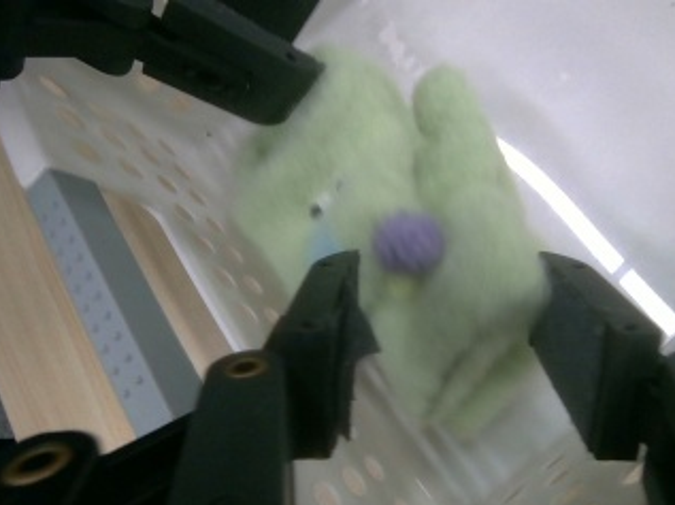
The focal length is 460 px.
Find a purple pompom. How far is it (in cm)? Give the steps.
Position in the image: (409, 239)
Opposite edges: (373, 243), (443, 243)
Apparent size = 443 - 373 = 70 px
Actual size ~ 1.5 cm
Distance from the camera = focal length * actual size / apparent size = 460 * 1.5 / 70 = 9.9 cm
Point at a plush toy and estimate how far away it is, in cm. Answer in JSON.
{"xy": [377, 177], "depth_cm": 10.2}
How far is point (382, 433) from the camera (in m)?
0.158
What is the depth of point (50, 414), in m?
0.204
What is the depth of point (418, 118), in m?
0.124
